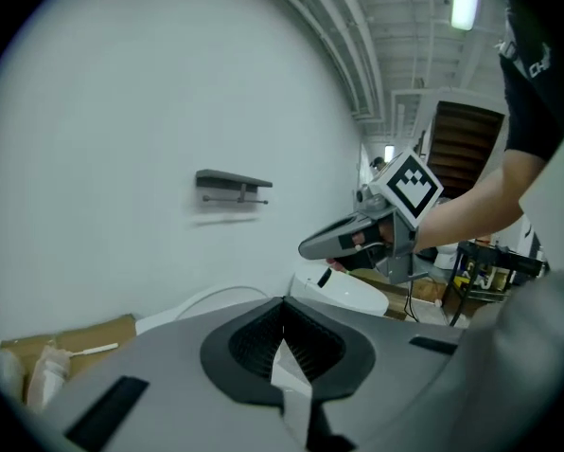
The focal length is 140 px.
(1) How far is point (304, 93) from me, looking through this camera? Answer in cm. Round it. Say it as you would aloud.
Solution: Eighty-two centimetres
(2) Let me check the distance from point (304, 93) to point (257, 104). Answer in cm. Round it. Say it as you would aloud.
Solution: Fifty-five centimetres
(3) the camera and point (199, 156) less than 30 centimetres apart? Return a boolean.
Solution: False
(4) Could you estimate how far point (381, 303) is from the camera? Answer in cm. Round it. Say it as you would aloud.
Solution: Seventy-five centimetres
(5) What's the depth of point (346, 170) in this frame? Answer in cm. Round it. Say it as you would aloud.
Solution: One hundred eighty-six centimetres
